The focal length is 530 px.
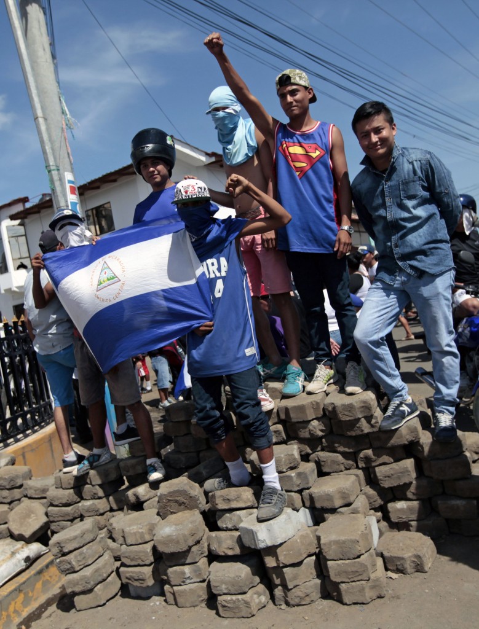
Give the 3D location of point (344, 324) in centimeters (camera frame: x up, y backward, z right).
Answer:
(-8, -419, 83)

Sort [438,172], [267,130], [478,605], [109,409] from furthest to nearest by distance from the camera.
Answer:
[109,409]
[267,130]
[438,172]
[478,605]

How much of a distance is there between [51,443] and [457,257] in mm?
4869

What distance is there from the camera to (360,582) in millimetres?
3172

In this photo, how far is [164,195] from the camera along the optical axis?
436 cm

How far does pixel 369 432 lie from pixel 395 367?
1.66 ft

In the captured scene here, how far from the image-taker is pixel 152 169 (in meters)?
4.37

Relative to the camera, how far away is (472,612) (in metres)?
2.88

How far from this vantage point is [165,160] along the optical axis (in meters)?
4.41

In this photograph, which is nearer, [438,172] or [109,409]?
[438,172]

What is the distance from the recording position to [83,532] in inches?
158

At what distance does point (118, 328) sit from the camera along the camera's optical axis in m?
4.03

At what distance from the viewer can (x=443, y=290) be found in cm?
353

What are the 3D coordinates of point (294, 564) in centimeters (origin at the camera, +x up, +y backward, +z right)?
(-157, -334, 35)

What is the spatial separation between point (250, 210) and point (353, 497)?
2290 millimetres

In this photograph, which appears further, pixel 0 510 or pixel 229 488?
pixel 0 510

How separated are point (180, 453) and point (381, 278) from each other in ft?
7.13

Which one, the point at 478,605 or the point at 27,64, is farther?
the point at 27,64

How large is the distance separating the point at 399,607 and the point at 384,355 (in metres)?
1.52

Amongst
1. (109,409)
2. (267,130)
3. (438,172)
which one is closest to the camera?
(438,172)

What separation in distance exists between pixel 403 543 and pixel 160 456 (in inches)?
84.4

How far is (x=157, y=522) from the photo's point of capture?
3.80 meters

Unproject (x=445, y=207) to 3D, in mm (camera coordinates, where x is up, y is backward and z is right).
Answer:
(717, -3566, 1376)
